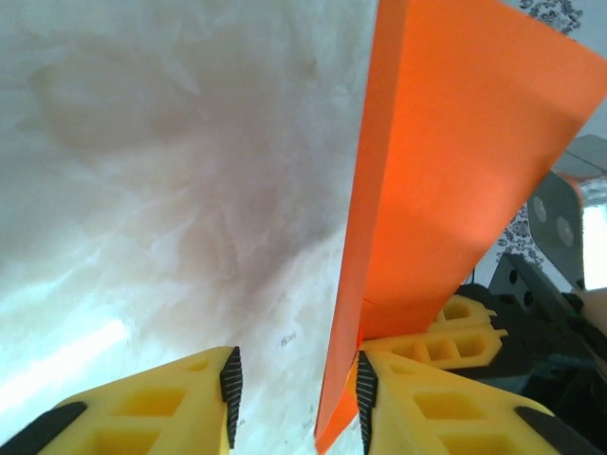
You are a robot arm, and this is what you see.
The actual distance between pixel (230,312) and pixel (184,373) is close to 10.2 cm.
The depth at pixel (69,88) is 10.8 cm.
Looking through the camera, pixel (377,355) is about 8.4 cm away.
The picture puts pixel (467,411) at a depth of 7.0 cm.
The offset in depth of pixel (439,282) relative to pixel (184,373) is 5.0 cm.
